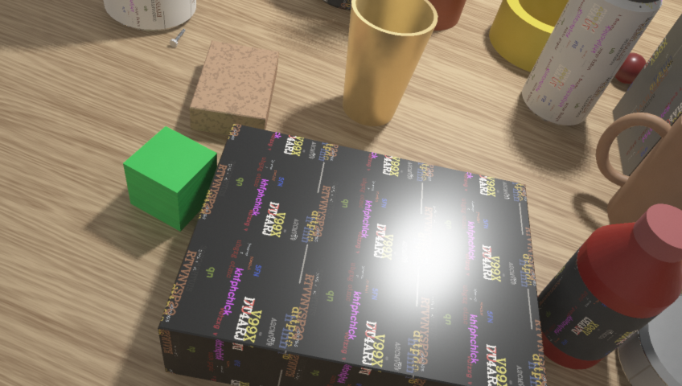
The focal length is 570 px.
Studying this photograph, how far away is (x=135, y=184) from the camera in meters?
0.390

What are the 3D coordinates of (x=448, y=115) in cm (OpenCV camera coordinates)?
(9.9, -7.2, 53.1)

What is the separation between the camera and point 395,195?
378 mm

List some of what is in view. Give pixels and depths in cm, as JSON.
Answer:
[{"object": "bottle", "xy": [612, 288], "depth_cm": 32.3}, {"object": "ball", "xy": [630, 68], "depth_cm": 58.7}, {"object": "mug", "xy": [650, 174], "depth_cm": 43.4}, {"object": "cube", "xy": [170, 177], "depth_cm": 37.8}]

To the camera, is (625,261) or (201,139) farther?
(201,139)

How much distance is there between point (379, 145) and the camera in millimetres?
490

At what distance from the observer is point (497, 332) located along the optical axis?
0.326m

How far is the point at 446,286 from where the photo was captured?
0.340m

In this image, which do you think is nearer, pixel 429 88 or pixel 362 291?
pixel 362 291

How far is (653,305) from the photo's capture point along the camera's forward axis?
0.319 metres

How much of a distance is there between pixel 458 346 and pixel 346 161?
0.143 meters

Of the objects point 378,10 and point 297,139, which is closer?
point 297,139

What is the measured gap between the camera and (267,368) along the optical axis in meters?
0.317

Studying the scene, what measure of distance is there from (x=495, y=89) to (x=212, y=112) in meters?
0.281

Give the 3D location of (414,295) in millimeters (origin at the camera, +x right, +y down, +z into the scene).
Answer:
(43, 59, 332)

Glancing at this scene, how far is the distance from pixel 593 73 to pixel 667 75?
0.195ft

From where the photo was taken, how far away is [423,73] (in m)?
0.564

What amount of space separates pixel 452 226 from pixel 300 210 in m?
0.098
